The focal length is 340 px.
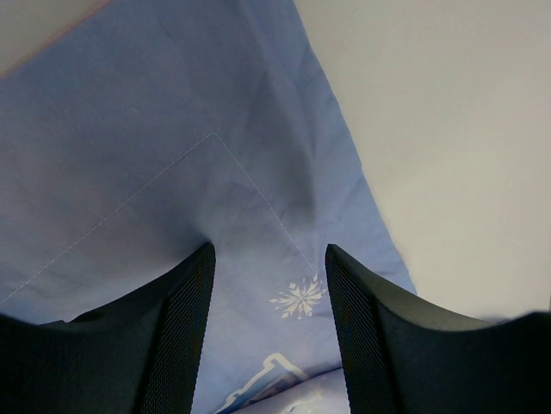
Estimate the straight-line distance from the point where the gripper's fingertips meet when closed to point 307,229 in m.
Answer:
0.029

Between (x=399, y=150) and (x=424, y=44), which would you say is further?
(x=399, y=150)

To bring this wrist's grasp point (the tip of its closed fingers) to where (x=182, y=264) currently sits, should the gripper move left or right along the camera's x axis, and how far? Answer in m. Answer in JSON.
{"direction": "left", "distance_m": 0.029}

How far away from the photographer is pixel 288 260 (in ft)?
0.574

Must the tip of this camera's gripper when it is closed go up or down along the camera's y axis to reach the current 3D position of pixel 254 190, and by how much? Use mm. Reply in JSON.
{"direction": "up", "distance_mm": 26}

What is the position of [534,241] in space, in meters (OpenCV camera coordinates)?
(0.244, 0.031, 0.316)

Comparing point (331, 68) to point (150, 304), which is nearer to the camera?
point (150, 304)

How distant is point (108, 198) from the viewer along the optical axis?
120 millimetres

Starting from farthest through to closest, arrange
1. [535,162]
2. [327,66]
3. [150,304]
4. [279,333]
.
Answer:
1. [535,162]
2. [279,333]
3. [327,66]
4. [150,304]

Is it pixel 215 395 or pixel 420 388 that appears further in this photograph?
pixel 215 395

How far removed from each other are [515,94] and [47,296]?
0.257 meters

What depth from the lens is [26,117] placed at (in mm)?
99

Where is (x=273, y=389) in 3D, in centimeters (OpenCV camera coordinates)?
(-0.2, 12.4, 23.1)

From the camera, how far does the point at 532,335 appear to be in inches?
1.45

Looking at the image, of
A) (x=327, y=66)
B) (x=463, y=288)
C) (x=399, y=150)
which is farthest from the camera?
(x=463, y=288)

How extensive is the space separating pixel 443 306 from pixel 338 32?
25.4 cm

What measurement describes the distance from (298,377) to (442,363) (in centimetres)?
20.7

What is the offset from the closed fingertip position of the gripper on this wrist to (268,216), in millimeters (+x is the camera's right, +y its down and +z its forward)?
(0, -15, 6)

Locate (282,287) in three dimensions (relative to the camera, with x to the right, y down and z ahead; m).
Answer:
(0.004, 0.043, 0.183)

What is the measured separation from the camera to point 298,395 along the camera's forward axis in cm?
23.9

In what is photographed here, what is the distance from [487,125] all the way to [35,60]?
0.219m

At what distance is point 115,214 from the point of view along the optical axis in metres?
0.124

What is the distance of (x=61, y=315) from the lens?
5.29 inches

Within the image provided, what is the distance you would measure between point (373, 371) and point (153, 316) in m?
0.054

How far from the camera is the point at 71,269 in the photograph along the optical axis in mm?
127

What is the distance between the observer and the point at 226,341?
0.606 ft

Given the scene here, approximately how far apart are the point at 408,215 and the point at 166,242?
141 millimetres
